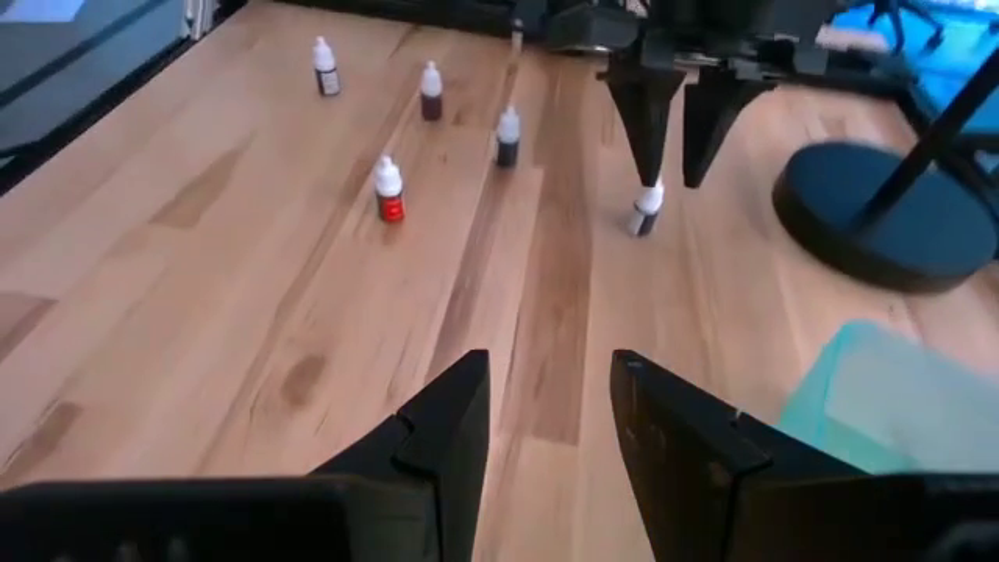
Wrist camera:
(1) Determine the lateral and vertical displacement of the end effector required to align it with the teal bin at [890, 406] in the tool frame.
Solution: 19.6 cm to the right, 10.3 cm down
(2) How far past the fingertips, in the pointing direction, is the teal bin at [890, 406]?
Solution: 13.6 cm
